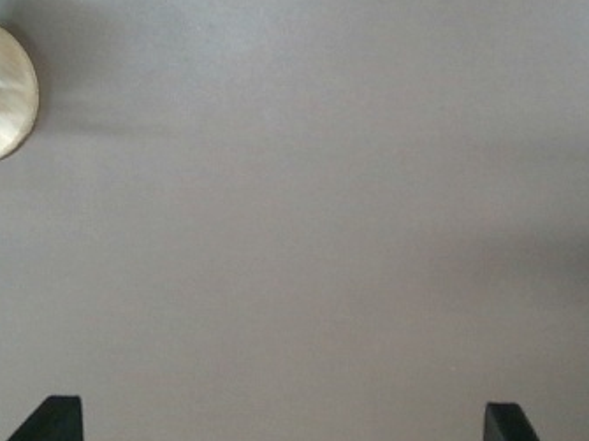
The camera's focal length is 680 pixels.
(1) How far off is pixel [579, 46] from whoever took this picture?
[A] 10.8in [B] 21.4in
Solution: [B] 21.4in
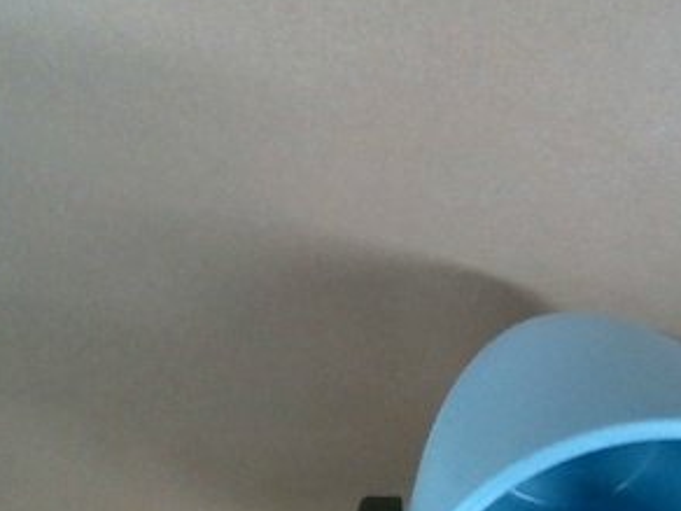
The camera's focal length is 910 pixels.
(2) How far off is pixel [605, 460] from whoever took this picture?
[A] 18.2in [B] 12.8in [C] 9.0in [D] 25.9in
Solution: [C] 9.0in
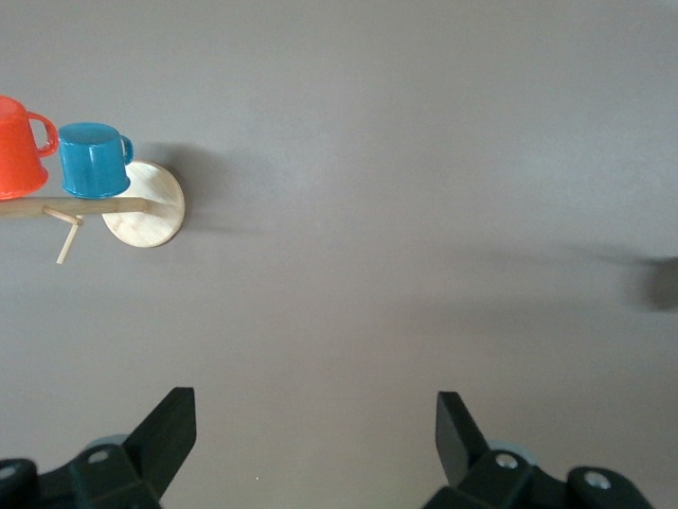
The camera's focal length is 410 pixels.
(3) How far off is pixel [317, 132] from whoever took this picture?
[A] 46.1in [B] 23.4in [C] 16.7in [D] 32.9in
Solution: [B] 23.4in
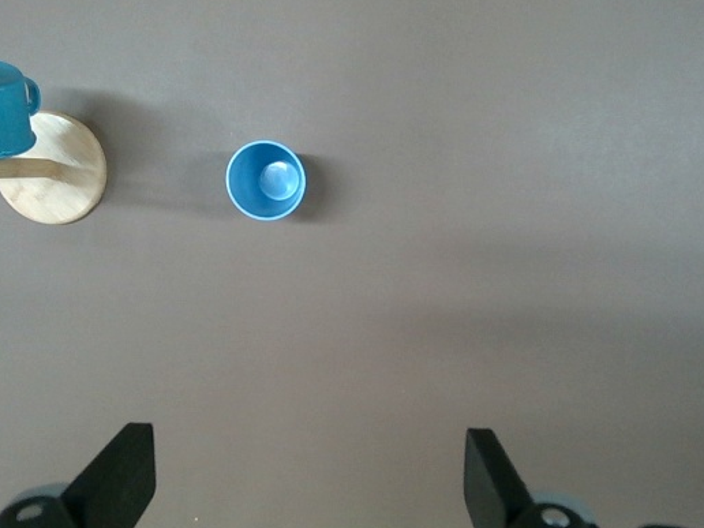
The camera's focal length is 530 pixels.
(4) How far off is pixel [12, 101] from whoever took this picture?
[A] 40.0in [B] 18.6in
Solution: [B] 18.6in
